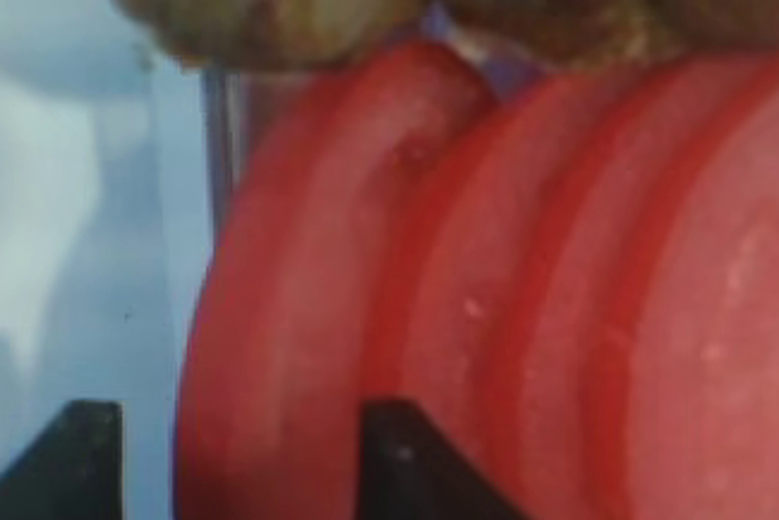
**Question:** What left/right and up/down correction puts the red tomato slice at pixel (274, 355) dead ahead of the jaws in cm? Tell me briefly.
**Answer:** Roughly 0.3 centimeters to the right and 1.8 centimeters up.

